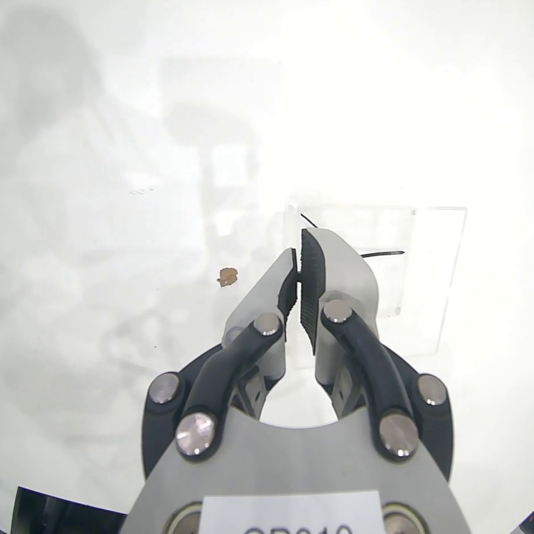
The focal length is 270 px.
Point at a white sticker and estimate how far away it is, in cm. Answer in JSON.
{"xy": [356, 512], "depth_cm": 5.0}
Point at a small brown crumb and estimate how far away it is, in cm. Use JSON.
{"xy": [228, 276], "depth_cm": 18.0}
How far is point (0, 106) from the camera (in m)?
0.133
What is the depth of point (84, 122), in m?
0.143
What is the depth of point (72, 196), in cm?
15.2
